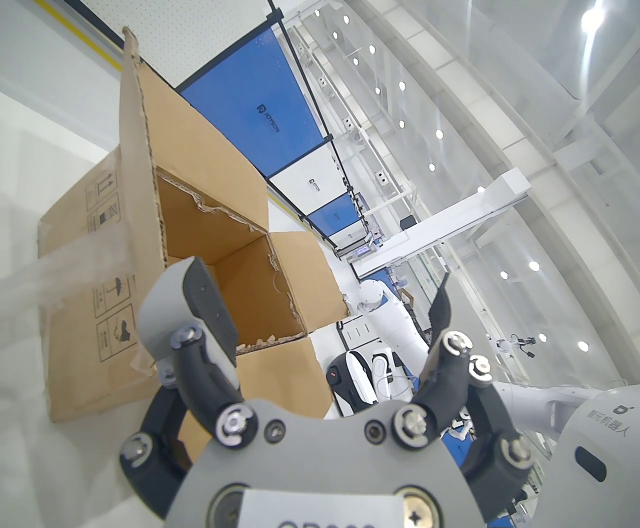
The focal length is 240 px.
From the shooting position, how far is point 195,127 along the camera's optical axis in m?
0.331

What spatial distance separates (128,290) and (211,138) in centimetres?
27.5

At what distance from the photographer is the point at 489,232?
670.2cm

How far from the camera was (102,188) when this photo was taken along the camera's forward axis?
0.230 meters

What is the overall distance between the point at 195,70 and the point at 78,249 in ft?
7.834

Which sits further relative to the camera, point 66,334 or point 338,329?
point 338,329

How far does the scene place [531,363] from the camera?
5.948 metres

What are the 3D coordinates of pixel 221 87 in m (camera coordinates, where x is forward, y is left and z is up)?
(2.029, 0.922, 1.557)

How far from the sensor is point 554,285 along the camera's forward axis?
17.388 feet

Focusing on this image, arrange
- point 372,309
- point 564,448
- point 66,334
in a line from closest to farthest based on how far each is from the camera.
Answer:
point 66,334, point 564,448, point 372,309

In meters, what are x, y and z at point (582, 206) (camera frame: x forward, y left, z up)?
(4.535, -5.296, 1.187)

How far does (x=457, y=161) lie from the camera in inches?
244.46

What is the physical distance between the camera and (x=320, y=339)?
8.593 feet

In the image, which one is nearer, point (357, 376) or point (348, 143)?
point (357, 376)

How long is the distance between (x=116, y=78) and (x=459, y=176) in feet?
22.730

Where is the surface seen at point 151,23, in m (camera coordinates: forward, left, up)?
(1.467, 1.196, 1.647)

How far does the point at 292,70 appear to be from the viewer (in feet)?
6.980

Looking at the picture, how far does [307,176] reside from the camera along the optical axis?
3494 mm

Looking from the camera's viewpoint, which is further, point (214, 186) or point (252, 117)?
point (252, 117)

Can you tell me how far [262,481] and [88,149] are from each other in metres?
0.565

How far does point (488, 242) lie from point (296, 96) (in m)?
6.809

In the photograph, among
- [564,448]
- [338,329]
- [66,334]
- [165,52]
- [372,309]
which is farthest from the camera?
[338,329]

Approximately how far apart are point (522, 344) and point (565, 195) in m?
5.089
